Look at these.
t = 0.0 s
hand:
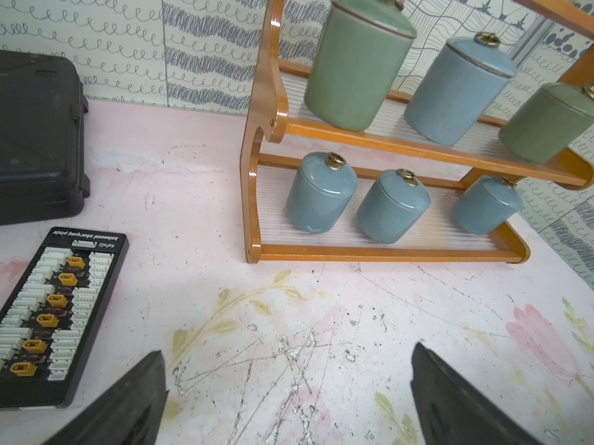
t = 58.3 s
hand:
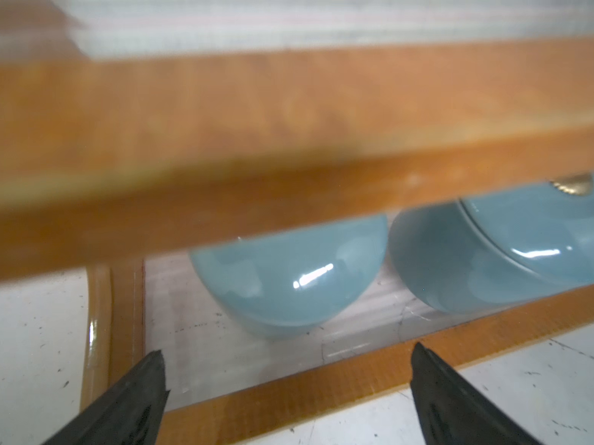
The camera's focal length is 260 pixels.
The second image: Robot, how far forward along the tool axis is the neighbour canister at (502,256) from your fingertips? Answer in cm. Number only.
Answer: 2.1
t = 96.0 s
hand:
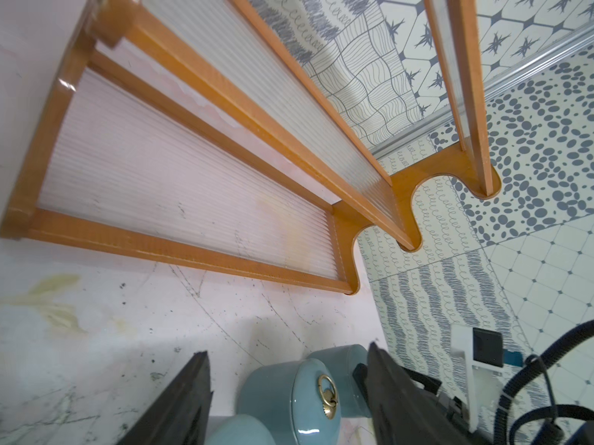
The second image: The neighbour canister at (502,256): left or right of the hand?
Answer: right
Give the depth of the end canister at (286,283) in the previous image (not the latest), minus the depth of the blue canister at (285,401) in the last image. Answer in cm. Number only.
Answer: -14.2
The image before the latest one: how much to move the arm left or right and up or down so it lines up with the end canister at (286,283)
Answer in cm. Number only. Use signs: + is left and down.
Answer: (+0.1, -3.7)
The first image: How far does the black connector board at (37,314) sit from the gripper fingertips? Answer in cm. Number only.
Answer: 23.8
